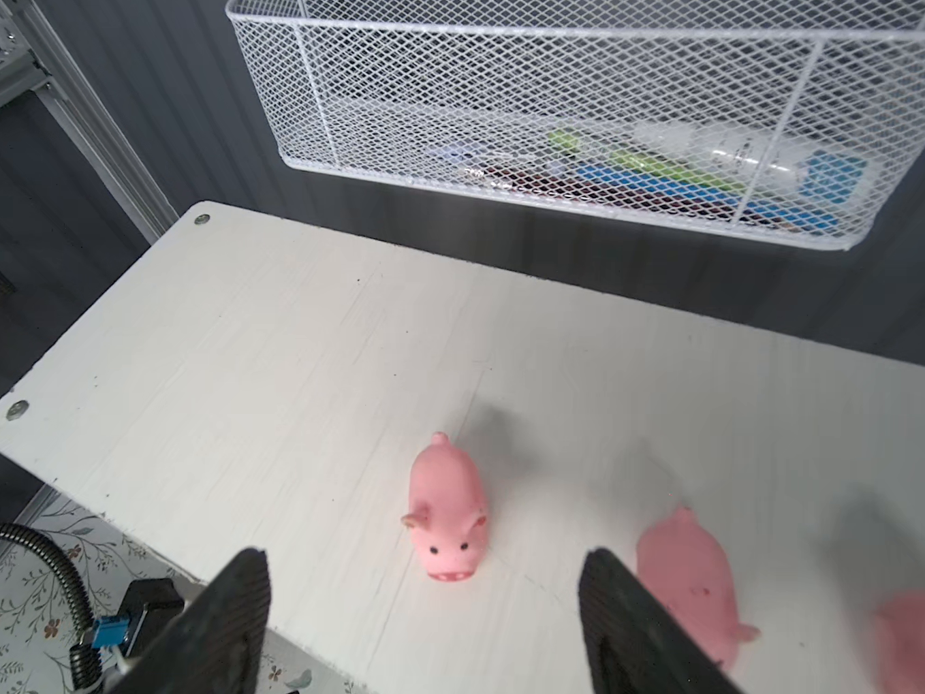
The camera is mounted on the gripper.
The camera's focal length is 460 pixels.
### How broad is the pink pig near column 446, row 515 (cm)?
Somewhere near 3.0cm.

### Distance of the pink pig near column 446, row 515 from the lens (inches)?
Somewhere near 6.7in.

